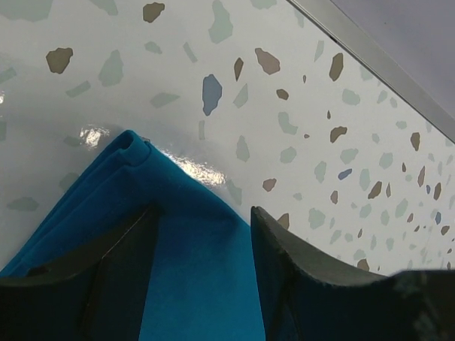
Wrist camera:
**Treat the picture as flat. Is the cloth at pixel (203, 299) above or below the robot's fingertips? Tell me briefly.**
The cloth at pixel (203, 299) appears below the robot's fingertips in the picture.

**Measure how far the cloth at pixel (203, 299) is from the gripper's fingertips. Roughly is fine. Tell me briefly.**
62 mm, roughly.

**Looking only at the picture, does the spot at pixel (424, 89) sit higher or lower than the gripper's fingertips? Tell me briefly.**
The spot at pixel (424, 89) is higher in the picture.

